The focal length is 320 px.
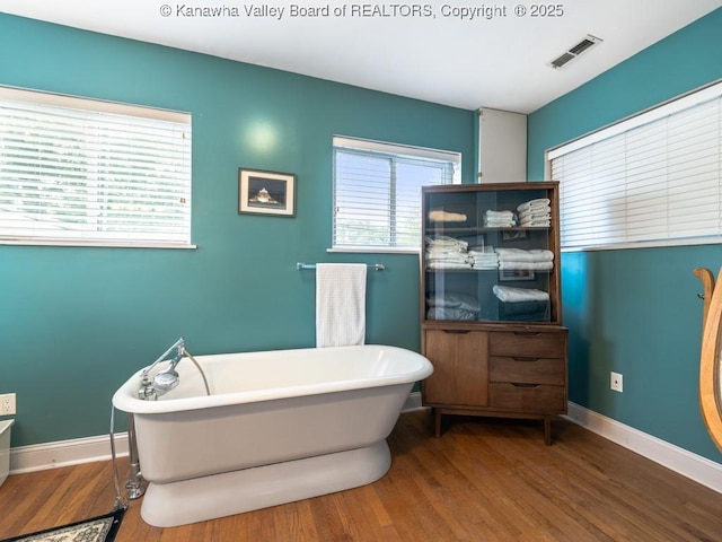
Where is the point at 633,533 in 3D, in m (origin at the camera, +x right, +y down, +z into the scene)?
(1.11, 1.07, 1.33)

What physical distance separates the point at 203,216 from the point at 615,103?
2748 mm

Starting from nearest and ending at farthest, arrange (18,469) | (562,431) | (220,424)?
(220,424)
(18,469)
(562,431)

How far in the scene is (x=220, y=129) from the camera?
6.79 ft

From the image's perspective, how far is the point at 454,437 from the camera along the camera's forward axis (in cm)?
212

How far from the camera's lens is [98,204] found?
189 cm

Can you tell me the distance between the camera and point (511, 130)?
2750 millimetres

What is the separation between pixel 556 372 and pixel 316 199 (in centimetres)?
192

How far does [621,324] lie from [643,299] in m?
0.21

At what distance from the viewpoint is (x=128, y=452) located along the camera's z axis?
1.91 meters

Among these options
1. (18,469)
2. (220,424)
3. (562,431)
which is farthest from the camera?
(562,431)

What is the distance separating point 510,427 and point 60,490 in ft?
8.48

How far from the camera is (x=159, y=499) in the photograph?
1378 mm

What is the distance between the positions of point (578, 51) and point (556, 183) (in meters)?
0.77

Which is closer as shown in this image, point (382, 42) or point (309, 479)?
point (309, 479)

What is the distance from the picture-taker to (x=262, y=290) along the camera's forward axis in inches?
85.0

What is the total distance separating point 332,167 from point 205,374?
1.57 metres

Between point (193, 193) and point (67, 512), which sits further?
point (193, 193)

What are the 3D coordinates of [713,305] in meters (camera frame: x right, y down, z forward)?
(1.13, 0.11, 1.04)

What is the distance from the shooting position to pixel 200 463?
4.48ft

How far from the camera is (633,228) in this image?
80.4 inches

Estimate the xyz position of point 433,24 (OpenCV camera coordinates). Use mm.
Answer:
(396, -1340, 1764)

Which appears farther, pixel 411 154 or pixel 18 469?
pixel 411 154
